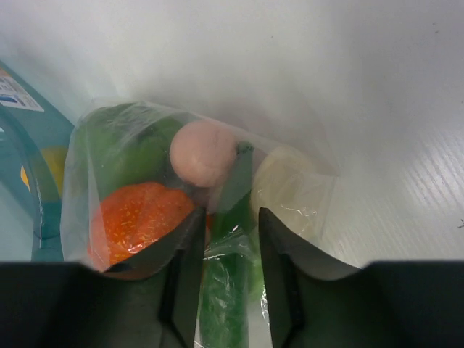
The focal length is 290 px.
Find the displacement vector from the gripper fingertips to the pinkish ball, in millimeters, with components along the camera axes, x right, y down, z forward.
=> (-17, -38, 26)
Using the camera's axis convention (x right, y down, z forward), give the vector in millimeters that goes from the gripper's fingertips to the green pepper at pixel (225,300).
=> (-4, 52, 15)
